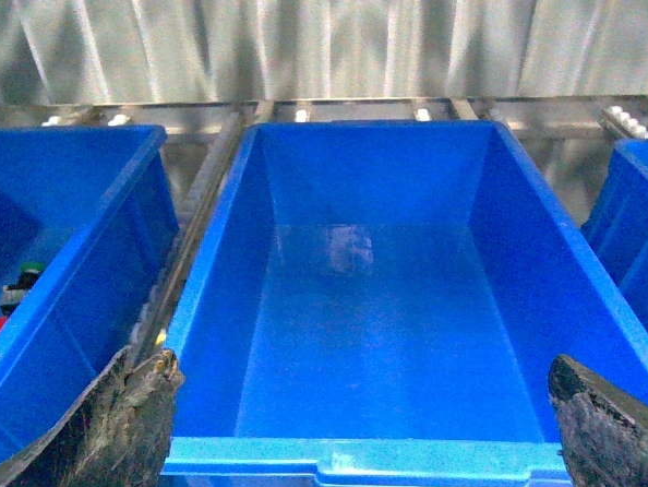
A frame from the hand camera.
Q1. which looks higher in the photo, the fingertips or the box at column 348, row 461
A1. The fingertips.

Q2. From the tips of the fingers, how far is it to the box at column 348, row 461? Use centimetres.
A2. 16.3 centimetres.

